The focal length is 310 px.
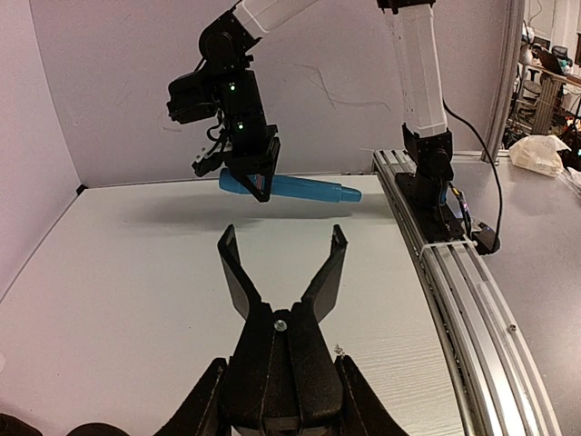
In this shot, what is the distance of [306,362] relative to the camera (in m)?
0.07

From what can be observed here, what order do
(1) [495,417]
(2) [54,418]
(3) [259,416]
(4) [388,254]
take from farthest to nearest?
(4) [388,254], (2) [54,418], (1) [495,417], (3) [259,416]

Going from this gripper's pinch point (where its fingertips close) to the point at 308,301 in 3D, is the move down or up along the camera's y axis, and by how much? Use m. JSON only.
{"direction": "up", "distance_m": 0.025}

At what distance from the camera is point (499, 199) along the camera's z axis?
1.734 feet

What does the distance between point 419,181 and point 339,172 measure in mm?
233

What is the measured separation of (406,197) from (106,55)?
0.68 metres

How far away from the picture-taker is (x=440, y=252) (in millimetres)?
424

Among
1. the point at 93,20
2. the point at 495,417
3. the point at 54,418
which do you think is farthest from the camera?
the point at 93,20

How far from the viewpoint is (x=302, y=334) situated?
83mm

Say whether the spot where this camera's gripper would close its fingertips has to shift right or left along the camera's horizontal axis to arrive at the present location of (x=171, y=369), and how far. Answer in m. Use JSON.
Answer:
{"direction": "left", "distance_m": 0.130}

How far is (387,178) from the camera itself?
0.61 meters

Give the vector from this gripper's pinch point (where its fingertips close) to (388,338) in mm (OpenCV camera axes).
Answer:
(129, 98, 242)

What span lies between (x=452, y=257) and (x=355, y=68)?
0.40m

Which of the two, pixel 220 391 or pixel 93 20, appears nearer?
pixel 220 391

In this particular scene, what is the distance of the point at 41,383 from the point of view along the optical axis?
27.9cm

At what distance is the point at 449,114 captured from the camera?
2.025 feet

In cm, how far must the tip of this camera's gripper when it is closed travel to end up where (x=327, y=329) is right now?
28.1

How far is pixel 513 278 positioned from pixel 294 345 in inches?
18.03

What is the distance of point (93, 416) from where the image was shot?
25.6 cm

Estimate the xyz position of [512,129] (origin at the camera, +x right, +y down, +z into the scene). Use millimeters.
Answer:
(2493, -900, 2618)

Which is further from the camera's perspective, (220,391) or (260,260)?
(260,260)

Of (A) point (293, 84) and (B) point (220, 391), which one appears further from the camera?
(A) point (293, 84)

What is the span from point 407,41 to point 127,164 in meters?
0.65

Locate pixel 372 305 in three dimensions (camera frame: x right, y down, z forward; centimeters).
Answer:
(11.8, 12.0, 37.7)

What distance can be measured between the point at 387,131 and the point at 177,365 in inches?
23.47

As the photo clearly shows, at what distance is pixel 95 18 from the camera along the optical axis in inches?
18.81

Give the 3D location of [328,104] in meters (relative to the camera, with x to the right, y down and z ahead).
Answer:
(0.095, -0.223, 0.606)
